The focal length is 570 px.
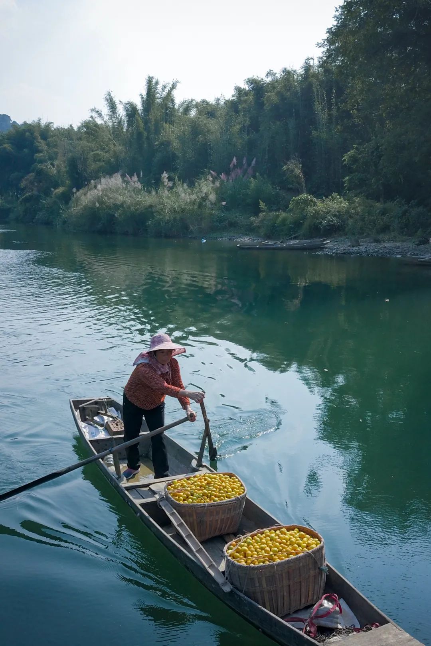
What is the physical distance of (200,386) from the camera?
35.3 feet

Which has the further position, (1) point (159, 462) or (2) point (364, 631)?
(1) point (159, 462)

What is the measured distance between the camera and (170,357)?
6.44 meters

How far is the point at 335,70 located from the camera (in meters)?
23.8

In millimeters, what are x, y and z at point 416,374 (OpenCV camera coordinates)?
(4102, 1045, 11672)

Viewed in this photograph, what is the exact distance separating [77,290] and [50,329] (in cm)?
602

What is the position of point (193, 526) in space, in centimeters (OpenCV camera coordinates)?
(-21, 191, 538)

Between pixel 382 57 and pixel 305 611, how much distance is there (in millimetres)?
21251

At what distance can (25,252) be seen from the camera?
33.7 meters

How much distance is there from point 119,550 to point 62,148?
80911 mm

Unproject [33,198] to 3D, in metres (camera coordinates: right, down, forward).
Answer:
(-22.80, -15.56, 71.69)

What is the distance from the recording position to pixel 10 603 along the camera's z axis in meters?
5.21

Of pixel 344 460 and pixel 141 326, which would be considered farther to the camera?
pixel 141 326

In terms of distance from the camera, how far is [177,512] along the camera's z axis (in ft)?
18.0

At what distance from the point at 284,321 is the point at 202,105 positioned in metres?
51.5

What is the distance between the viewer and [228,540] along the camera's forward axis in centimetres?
550

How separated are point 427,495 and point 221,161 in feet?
154

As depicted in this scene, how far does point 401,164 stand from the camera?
29328mm

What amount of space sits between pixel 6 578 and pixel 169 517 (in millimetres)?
1700

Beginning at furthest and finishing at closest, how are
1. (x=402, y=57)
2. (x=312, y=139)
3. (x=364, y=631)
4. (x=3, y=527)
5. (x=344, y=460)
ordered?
1. (x=312, y=139)
2. (x=402, y=57)
3. (x=344, y=460)
4. (x=3, y=527)
5. (x=364, y=631)

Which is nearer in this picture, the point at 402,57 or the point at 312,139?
the point at 402,57

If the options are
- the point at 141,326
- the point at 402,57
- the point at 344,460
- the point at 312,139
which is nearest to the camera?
the point at 344,460

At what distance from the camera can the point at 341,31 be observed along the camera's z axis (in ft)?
71.0
